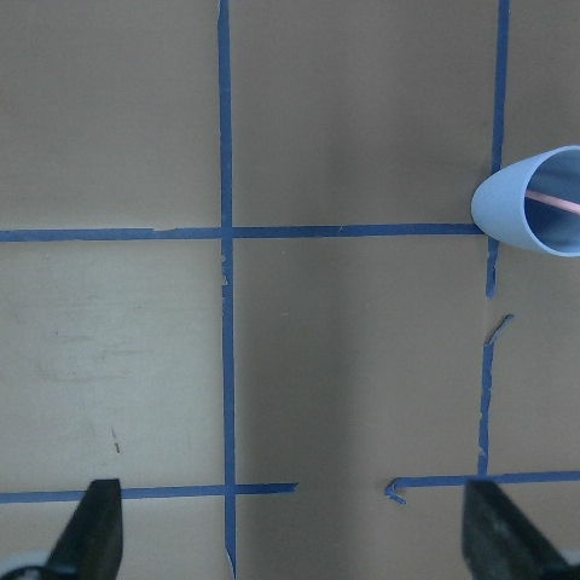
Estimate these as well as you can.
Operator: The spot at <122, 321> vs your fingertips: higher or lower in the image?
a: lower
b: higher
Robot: b: higher
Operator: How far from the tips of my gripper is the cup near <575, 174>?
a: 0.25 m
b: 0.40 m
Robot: b: 0.40 m
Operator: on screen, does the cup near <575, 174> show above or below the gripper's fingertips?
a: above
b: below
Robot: a: above
